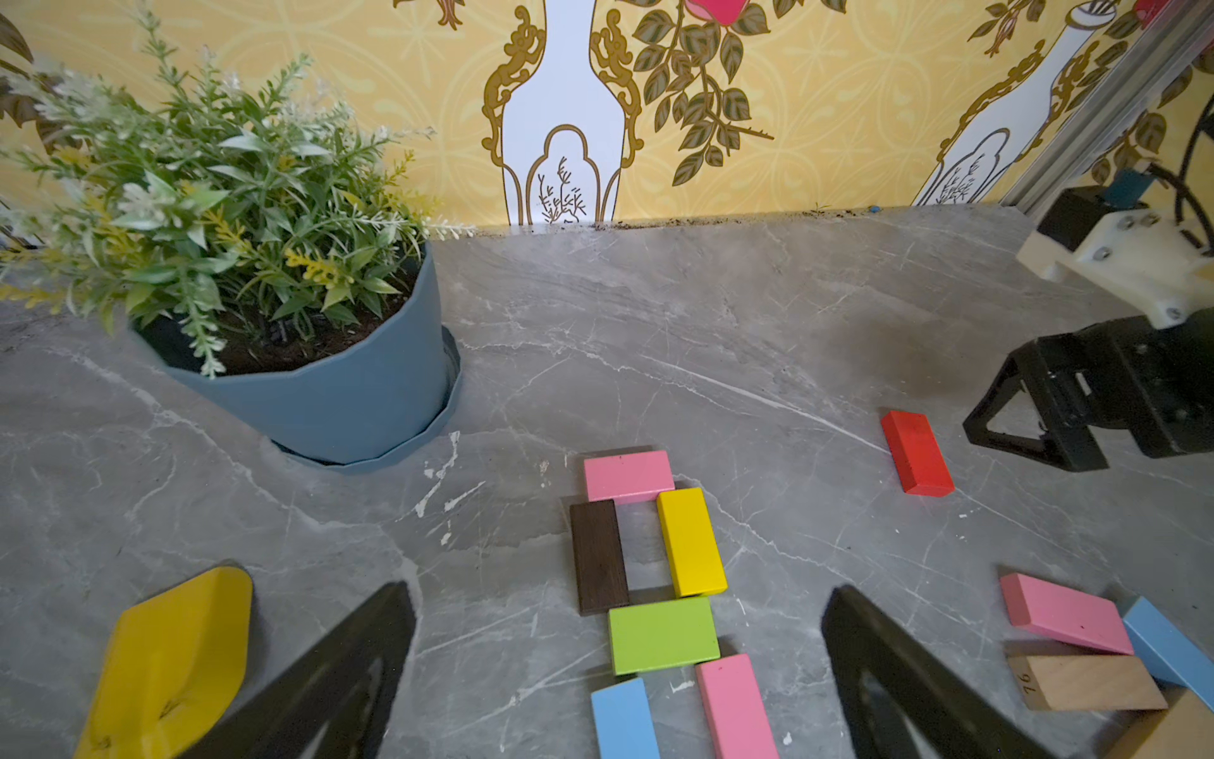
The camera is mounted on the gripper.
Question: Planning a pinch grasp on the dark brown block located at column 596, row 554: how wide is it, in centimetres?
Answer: Probably around 3.0cm.

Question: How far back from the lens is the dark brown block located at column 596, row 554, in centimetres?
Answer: Maybe 26.0cm.

